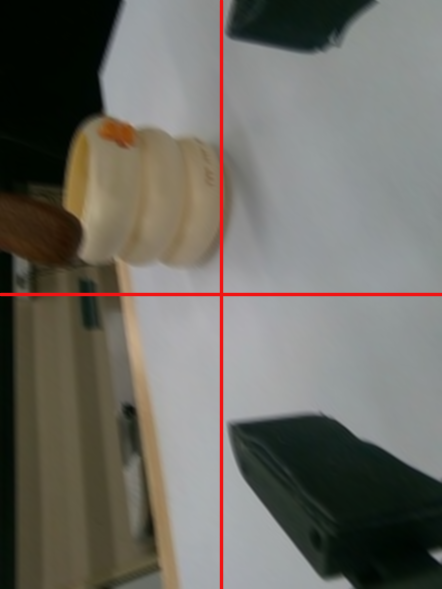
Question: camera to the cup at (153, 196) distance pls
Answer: 25.8 centimeters

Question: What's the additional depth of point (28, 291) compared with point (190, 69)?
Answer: 108.6 centimeters

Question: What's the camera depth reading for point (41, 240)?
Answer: 18.2 centimeters

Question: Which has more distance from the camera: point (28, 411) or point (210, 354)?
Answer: point (28, 411)

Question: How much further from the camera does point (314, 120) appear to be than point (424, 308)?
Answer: 5.4 centimeters

